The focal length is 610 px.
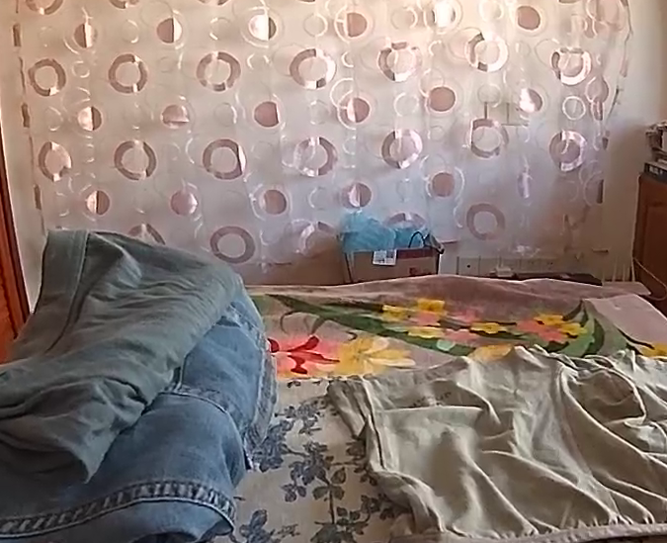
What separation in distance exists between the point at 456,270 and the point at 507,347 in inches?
41.03

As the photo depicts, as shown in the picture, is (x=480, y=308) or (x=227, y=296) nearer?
(x=227, y=296)

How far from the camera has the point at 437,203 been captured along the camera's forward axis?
88.34 inches

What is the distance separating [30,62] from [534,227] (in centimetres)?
201.4

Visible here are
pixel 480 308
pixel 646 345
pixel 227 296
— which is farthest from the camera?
pixel 480 308

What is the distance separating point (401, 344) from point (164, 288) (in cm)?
94.3

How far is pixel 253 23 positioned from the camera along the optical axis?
79.79 inches

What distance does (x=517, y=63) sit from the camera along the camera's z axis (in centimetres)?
207.7

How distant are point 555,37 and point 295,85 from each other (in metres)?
0.971

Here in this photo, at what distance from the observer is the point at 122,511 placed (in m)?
0.252

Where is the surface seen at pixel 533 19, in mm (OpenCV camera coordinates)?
(721, -954, 2029)

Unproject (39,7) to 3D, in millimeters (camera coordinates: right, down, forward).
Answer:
(-1082, -1035, 1942)

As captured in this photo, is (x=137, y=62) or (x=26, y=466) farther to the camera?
(x=137, y=62)

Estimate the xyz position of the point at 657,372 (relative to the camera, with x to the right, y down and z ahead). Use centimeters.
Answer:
(32.4, 9.0, 53.9)

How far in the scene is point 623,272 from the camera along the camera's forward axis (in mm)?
2314

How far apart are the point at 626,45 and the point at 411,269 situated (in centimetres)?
125.5

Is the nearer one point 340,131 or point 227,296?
point 227,296

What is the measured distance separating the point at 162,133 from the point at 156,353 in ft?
6.413

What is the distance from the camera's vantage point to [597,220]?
2253 millimetres

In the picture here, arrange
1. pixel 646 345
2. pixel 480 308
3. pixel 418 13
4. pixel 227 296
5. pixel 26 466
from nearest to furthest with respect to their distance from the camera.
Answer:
pixel 26 466, pixel 227 296, pixel 646 345, pixel 480 308, pixel 418 13

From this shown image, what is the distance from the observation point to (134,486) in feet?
0.869

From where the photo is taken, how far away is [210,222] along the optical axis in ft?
7.306

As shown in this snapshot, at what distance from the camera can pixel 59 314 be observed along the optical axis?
378 mm
